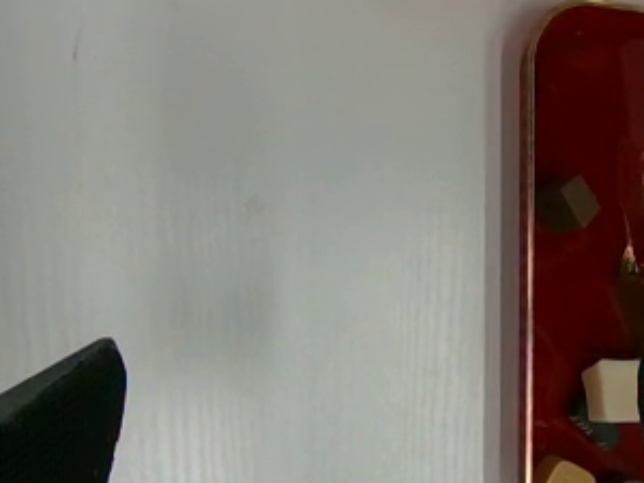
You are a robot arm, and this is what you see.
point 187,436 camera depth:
0.322 meters
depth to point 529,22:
0.365 meters
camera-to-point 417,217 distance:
0.349 meters
